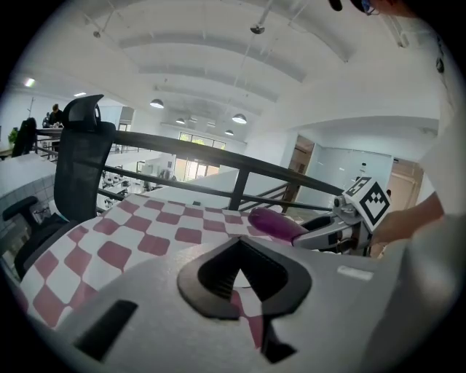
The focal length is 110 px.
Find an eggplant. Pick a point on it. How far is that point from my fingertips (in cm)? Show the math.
Where the fingertips would meet: at (243, 236), depth ≈ 11.0 cm
Eggplant: at (276, 224), depth ≈ 18.5 cm
Forward = object depth - fingertip depth = 18.5 - 11.0 = 7.5 cm
Right of the fingertips ≈ 6.4 cm
Down from the fingertips ≈ 1.5 cm
Straight-line distance = √(forward² + right² + down²) = √(7.5² + 6.4² + 1.5²) = 10.0 cm
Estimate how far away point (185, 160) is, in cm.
602.3
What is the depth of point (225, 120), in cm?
552.0
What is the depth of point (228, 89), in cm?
342.3
